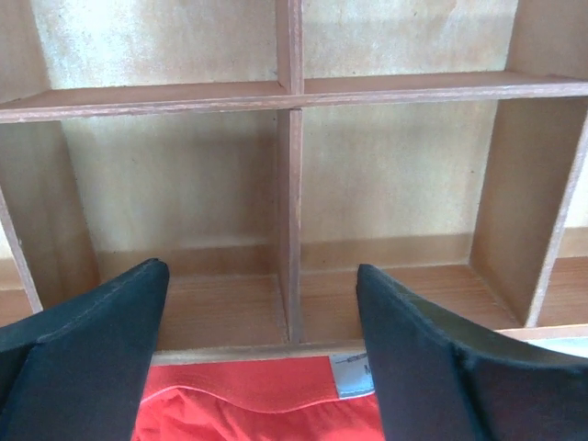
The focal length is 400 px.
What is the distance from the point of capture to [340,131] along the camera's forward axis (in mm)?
154

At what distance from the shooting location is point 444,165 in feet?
0.539

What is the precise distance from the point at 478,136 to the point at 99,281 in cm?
17.0

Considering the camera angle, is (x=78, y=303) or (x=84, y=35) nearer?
(x=78, y=303)

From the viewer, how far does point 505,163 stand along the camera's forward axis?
153mm

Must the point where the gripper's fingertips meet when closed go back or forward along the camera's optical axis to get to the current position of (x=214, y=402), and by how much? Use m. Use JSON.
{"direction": "forward", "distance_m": 0.022}

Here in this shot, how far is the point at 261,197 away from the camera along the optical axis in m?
0.163

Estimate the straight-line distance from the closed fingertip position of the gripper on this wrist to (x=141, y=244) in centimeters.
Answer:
5.6

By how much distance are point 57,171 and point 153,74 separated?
49 millimetres

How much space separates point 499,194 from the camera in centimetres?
15.8

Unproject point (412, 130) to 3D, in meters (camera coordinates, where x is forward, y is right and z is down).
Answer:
(0.157, 0.046, -0.035)

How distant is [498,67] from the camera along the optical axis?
150mm

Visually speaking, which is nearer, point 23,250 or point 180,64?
point 23,250

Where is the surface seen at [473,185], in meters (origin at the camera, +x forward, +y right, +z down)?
(0.169, 0.074, -0.015)

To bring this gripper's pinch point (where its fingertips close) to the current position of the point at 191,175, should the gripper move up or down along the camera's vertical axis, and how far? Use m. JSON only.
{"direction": "up", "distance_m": 0.037}

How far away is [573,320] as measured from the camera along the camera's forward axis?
14.9 centimetres

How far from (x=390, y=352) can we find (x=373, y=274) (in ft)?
0.098

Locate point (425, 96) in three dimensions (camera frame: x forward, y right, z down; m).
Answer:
(0.107, 0.035, -0.032)

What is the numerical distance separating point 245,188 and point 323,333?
64mm

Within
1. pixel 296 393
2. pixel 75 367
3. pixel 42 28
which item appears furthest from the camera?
pixel 296 393

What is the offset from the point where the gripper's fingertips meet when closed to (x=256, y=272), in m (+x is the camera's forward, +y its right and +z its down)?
(0.028, -0.004, 0.004)

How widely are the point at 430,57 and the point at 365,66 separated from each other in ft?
0.078

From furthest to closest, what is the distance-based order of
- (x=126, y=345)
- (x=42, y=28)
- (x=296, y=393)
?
(x=296, y=393) → (x=42, y=28) → (x=126, y=345)

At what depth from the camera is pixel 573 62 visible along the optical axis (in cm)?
11.7

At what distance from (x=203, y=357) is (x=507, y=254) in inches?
4.69

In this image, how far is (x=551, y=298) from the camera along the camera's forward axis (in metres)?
0.161
